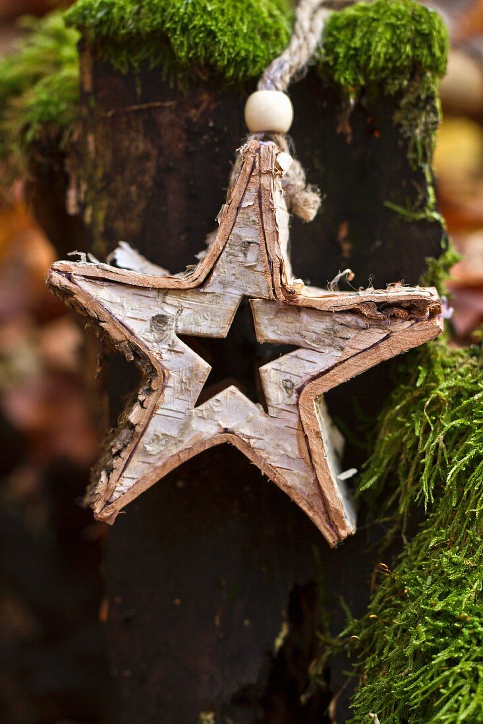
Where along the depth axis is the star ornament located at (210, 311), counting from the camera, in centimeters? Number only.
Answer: 24.7
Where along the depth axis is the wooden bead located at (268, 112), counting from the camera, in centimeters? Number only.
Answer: 25.5
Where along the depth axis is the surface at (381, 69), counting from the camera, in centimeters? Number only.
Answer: 27.2
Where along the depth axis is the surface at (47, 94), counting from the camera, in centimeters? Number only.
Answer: 31.8
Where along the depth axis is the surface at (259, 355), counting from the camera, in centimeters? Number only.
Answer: 28.1
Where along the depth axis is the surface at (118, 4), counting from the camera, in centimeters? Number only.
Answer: 27.0
